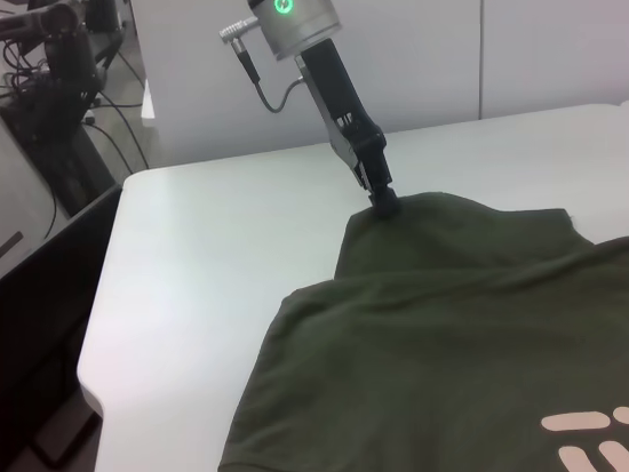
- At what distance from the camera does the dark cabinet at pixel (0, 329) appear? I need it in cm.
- 63.5 centimetres
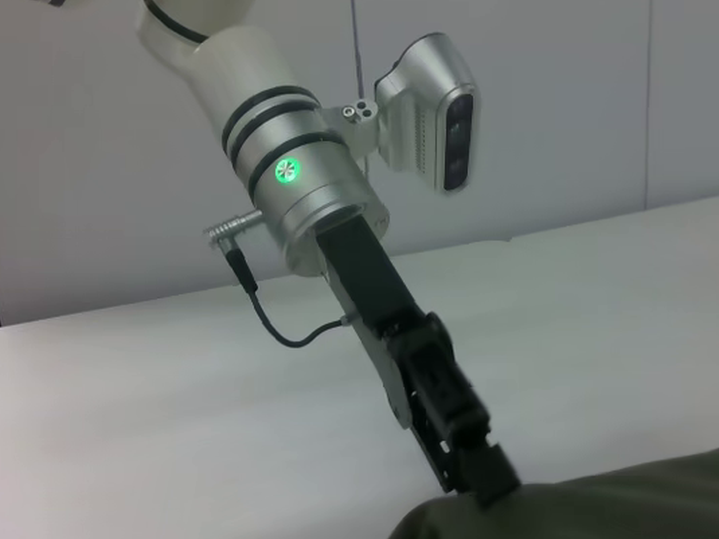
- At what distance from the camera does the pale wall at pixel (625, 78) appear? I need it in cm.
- 100.8 centimetres
